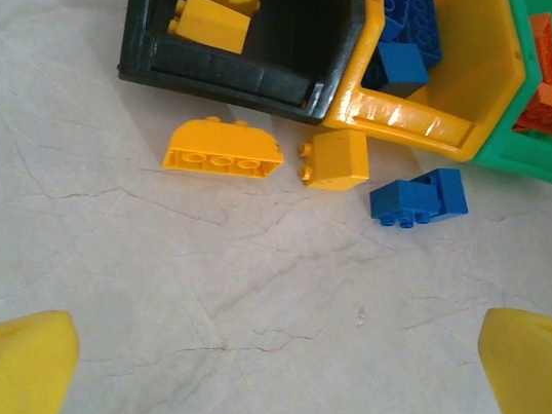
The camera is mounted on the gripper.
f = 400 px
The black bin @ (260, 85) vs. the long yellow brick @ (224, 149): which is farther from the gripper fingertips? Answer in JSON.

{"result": "black bin"}

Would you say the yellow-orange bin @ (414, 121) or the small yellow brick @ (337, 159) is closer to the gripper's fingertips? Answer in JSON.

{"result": "small yellow brick"}

